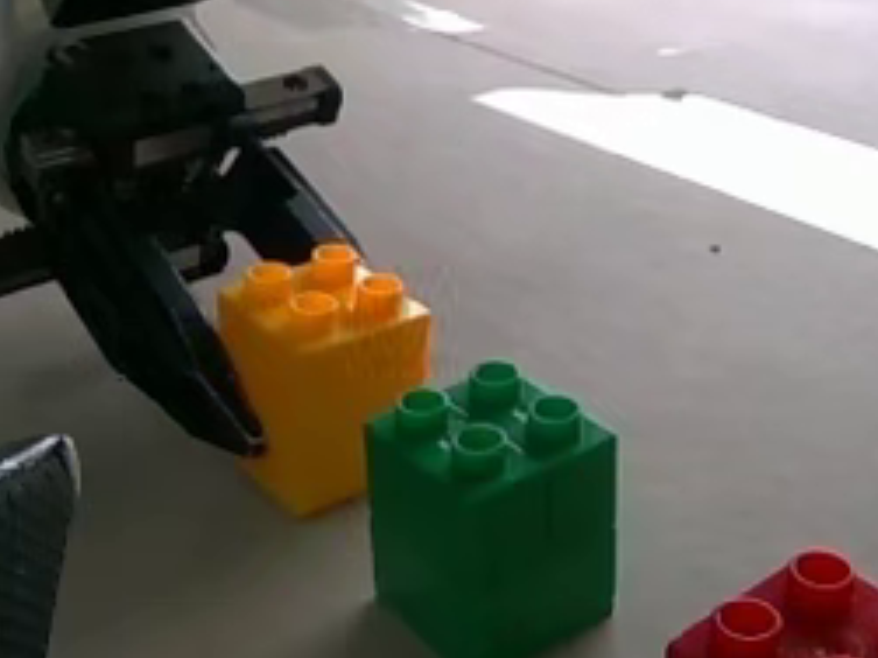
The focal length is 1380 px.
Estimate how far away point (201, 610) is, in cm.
25.1
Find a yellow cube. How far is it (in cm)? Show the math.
Position in the image: (323, 337)
Endpoints: (250, 393), (428, 358)
Apparent size = sqrt((428 - 250)^2 + (393 - 358)^2) = 181 px
Real size: about 3.6 cm
Distance = focal length * real size / apparent size = 1380 * 3.6 / 181 = 27.4 cm
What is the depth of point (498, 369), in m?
0.244
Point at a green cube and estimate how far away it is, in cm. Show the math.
Position in the image: (484, 470)
Endpoints: (372, 521), (613, 521)
Apparent size = 613 - 372 = 241 px
Real size: about 4.2 cm
Distance = focal length * real size / apparent size = 1380 * 4.2 / 241 = 24.0 cm
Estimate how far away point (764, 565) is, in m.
0.252
